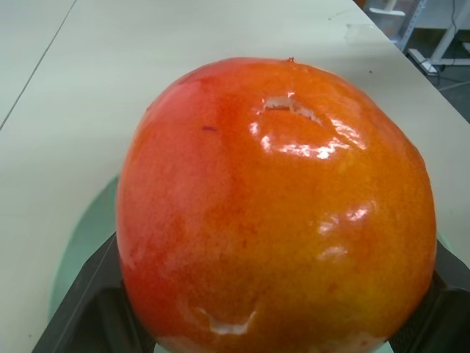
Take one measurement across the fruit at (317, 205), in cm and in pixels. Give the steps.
Real span ≈ 6.6 cm
Edges: (117, 205), (433, 205)
Span in the image = 433 - 117 = 316 px
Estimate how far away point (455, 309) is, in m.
0.058
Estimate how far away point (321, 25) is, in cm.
37.6
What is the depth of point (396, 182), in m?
0.056
